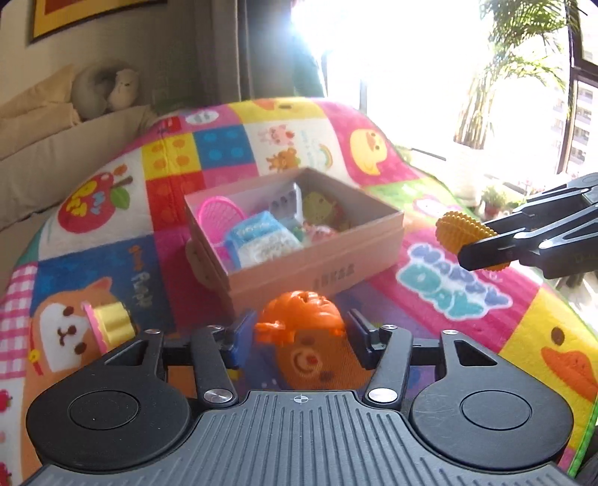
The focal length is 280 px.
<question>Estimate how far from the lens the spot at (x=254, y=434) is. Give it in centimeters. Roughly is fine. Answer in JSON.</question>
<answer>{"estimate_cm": 5}</answer>
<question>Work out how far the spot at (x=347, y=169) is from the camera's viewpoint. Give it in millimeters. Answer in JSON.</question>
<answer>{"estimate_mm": 586}</answer>
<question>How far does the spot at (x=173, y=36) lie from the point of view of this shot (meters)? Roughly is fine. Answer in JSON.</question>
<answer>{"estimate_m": 0.91}</answer>
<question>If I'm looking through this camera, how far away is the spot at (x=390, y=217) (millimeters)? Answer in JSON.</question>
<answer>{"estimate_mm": 278}</answer>
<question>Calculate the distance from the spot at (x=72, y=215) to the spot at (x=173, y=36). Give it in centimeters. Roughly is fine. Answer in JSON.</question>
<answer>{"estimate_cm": 111}</answer>
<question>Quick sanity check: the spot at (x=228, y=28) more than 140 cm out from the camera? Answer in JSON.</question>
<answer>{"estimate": false}</answer>
